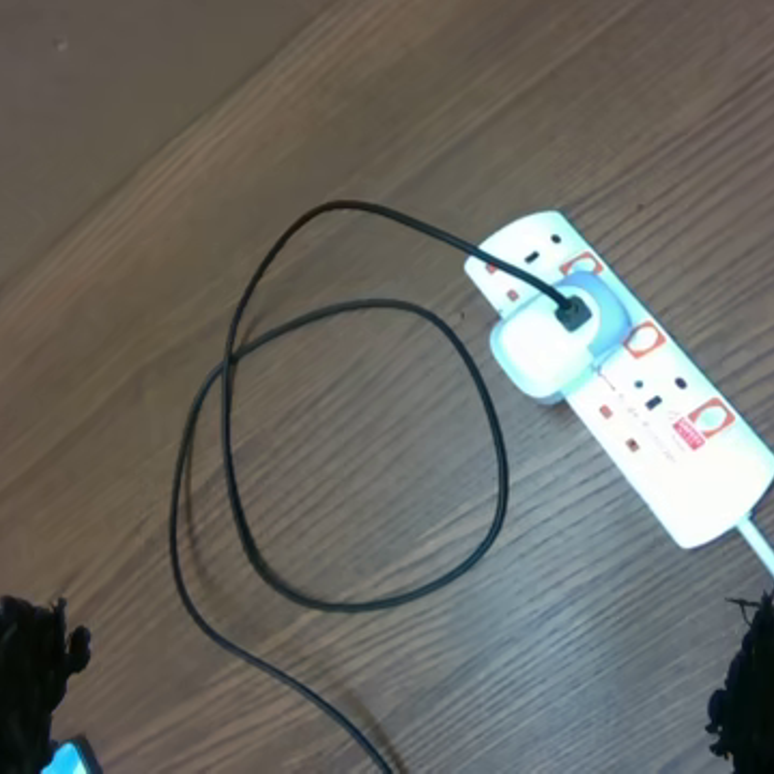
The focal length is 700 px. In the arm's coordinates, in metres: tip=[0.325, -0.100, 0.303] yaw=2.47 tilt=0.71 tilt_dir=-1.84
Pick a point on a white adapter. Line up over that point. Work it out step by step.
White adapter: at (538, 351)
Where the gripper would land: (592, 563)
Error right in the picture ≈ -0.017 m
Error up in the picture ≈ 0.108 m
Picture right, in the arm's axes = (cos(yaw), sin(yaw)) = (cos(2.47), sin(2.47)) = (-0.783, 0.622)
Picture up, in the arm's axes = (-sin(yaw), cos(yaw)) = (-0.622, -0.783)
Move = error right × picture right + error up × picture up = -0.017 × (-0.783, 0.622) + 0.108 × (-0.622, -0.783) = (-0.054, -0.095) m
Target = tip + move = (0.325, -0.100) + (-0.054, -0.095) = (0.271, -0.195) m
Distance to move = √((-0.054)² + (-0.095)²) = 0.109 m
Lined up to begin with (within 0.02 m)? 0.109 ≥ 0.02, so no
